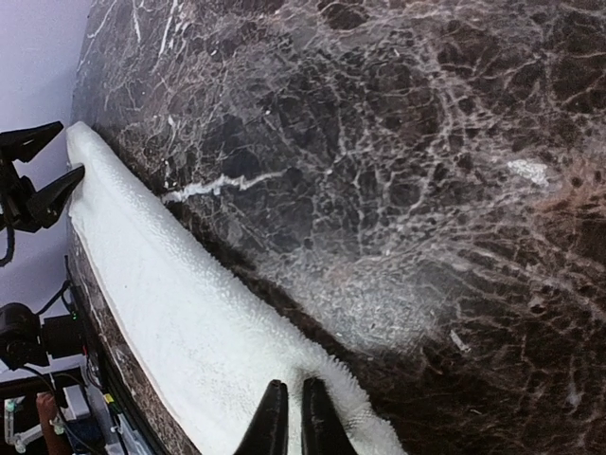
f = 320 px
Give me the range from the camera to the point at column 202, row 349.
0.140 meters
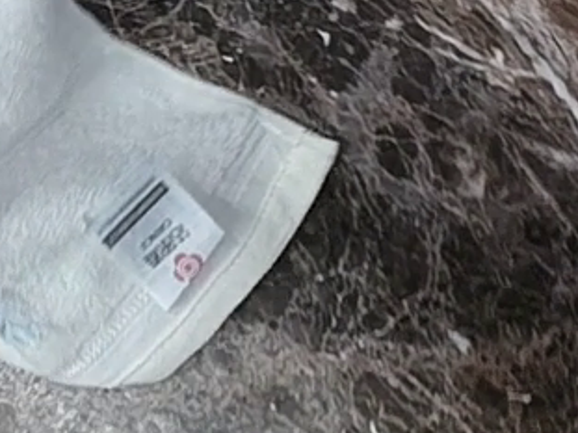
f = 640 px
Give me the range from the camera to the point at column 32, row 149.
0.192 meters
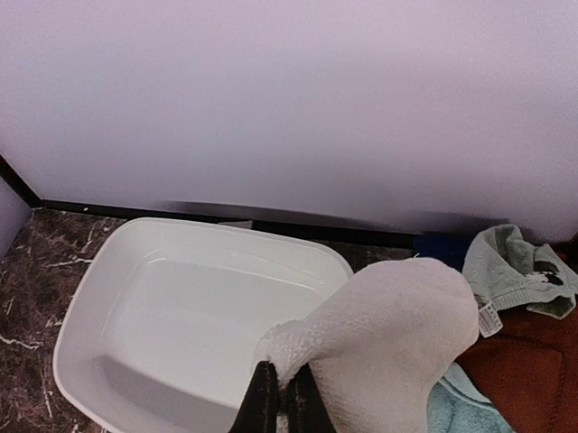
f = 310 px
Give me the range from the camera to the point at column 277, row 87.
0.298 meters
